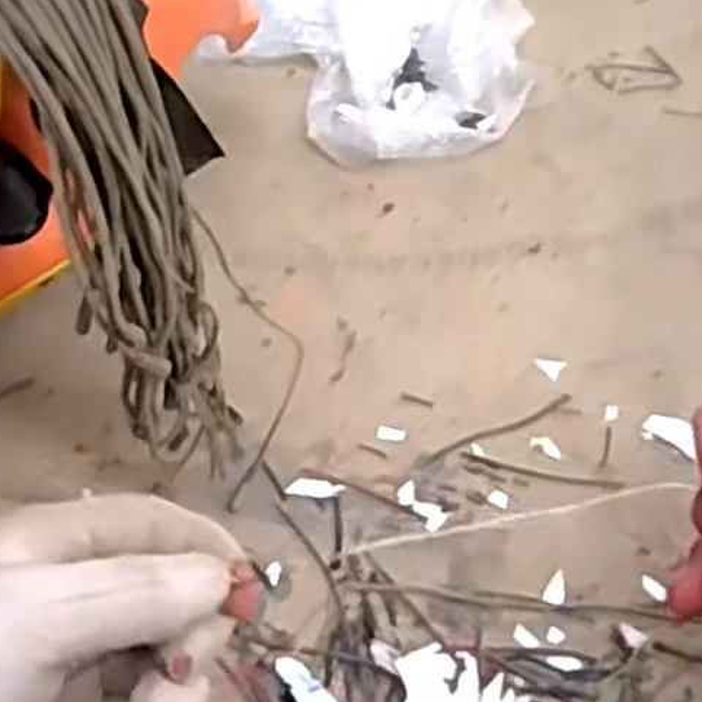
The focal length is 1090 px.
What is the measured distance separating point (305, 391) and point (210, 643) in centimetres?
61.7

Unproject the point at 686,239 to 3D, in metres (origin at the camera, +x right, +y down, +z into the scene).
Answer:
(0.309, -0.106, 1.047)

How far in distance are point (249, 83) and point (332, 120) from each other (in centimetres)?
11.0

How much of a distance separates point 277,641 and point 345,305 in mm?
309

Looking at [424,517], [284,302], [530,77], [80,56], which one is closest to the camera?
[80,56]

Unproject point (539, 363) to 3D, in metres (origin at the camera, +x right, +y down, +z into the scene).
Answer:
(0.163, 0.009, 0.984)

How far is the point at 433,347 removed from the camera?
0.98 metres

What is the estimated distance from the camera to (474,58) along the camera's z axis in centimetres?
113.8

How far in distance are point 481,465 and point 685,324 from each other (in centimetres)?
23.3

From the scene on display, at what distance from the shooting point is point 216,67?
1.14 m

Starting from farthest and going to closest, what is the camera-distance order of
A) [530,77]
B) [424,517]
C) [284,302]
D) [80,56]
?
1. [530,77]
2. [284,302]
3. [424,517]
4. [80,56]

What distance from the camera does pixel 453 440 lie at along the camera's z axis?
937 millimetres

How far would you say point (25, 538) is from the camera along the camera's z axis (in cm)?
31.9

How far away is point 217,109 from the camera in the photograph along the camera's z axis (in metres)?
1.10

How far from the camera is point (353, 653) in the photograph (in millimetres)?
838

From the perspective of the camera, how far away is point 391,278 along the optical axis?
1.02 metres

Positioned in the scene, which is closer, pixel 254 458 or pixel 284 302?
pixel 254 458

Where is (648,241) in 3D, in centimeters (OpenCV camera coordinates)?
(27.6, -10.5, 104.8)

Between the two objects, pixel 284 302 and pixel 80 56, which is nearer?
pixel 80 56

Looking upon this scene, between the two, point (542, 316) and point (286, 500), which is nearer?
point (286, 500)

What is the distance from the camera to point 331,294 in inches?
39.65

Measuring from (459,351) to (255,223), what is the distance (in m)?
0.23

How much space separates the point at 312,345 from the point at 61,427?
0.23 m
